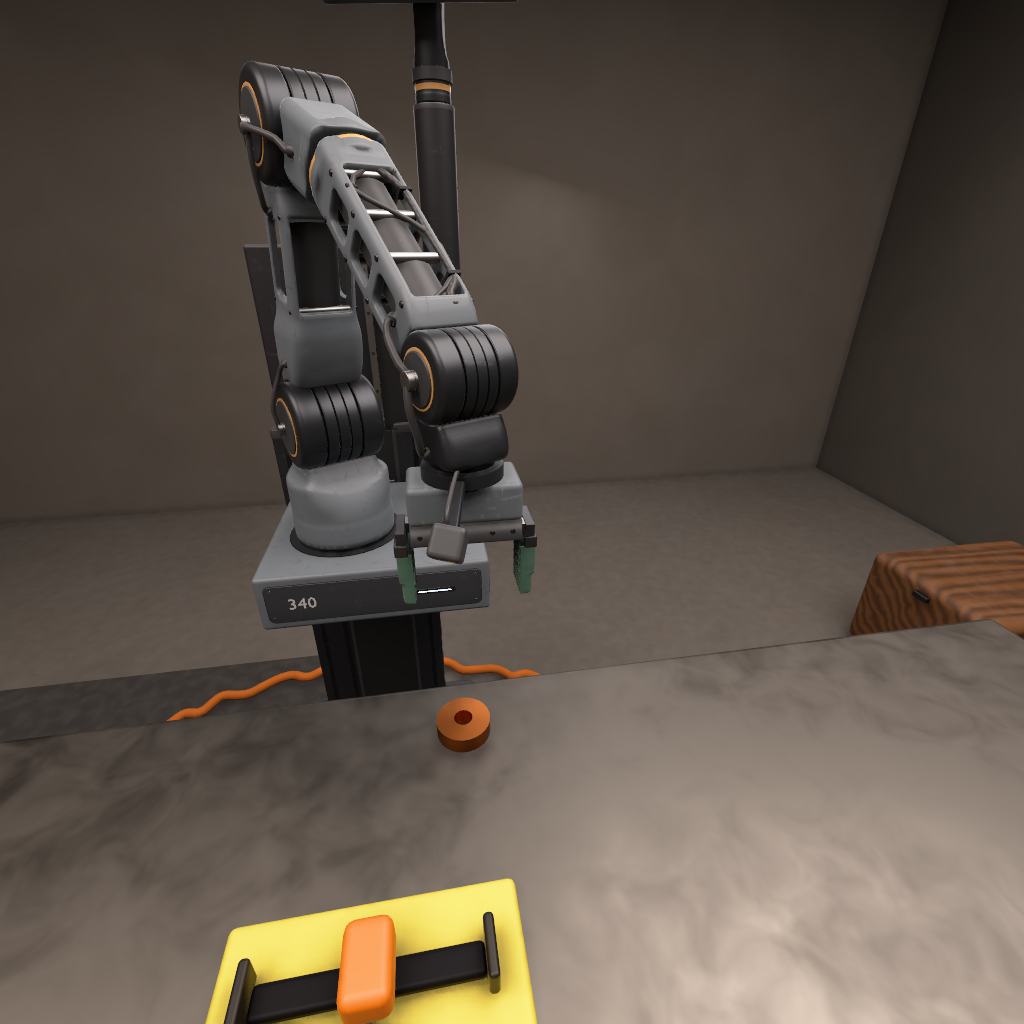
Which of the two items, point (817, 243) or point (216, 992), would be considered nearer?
point (216, 992)

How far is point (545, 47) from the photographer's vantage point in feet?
7.112

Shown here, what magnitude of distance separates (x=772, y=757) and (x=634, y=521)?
217.7 centimetres

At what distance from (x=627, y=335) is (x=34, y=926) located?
9.327 feet

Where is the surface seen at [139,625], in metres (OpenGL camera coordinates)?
(-1.380, -0.421, -1.937)

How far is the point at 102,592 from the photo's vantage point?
212.1 centimetres

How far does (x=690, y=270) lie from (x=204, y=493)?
2.776 m

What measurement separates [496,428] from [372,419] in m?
0.312

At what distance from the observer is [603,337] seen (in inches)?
108.05

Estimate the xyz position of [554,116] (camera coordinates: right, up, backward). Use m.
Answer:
(0.185, 1.724, -2.279)

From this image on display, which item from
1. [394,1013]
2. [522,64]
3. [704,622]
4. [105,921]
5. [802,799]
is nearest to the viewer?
[394,1013]

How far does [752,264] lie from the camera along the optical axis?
8.879 feet

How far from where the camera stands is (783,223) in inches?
103.99

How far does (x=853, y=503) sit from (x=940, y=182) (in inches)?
61.17

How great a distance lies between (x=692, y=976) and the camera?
1.245 feet

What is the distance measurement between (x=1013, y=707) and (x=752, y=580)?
166.3 centimetres

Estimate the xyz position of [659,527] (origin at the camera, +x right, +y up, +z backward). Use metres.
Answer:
(0.740, -0.078, -2.623)

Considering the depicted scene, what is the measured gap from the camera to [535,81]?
2.213m

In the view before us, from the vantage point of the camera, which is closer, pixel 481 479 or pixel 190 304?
pixel 481 479

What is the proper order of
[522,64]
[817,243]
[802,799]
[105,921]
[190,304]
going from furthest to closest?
[817,243] > [190,304] > [522,64] > [802,799] > [105,921]

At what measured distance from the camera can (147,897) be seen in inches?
16.73

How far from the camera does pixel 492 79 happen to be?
2.185 m

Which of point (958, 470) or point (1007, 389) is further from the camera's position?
point (958, 470)
